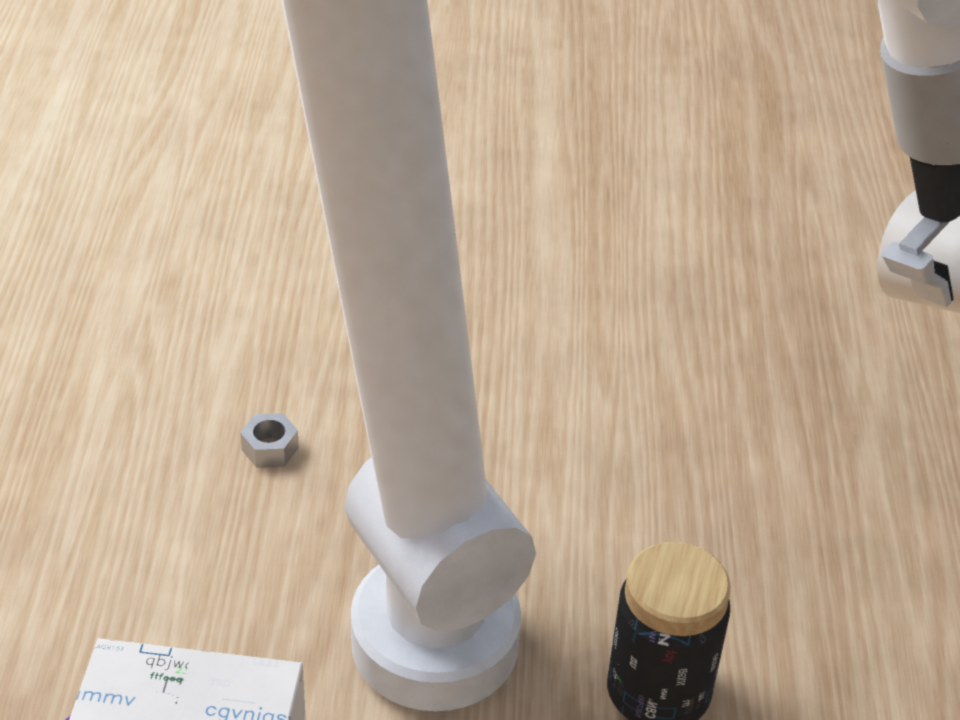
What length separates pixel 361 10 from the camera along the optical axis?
2.174 ft

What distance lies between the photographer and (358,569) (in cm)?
106.0

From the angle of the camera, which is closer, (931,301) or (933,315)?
(931,301)

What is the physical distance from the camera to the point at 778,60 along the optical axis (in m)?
1.489

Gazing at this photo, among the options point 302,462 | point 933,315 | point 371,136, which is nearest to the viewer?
point 371,136

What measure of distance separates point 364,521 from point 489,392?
25.4 centimetres

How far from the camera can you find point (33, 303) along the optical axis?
4.020ft

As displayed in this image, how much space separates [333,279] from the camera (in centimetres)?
125.7

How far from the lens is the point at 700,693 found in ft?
3.156

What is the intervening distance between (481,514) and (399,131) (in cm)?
26.8

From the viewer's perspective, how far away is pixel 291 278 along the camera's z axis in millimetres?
1256

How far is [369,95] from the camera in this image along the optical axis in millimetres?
693

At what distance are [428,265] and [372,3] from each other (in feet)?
0.473

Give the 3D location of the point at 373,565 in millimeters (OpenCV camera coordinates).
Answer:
(-65, 126, 1063)

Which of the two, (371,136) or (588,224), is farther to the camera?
(588,224)

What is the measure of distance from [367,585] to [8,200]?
1.603 ft

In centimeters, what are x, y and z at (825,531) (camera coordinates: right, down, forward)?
(21.9, 10.9, 109.8)

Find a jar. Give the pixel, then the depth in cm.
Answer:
[669, 633], 92.1 cm
